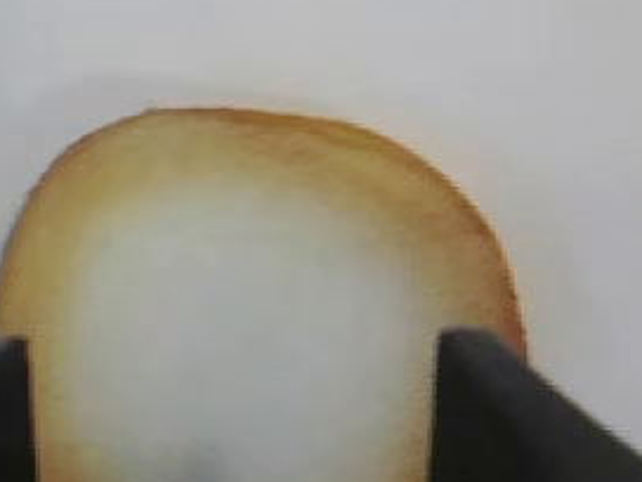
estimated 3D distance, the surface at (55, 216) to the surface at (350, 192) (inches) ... 2.1
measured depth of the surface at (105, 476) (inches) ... 8.3
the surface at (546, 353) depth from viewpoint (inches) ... 8.9
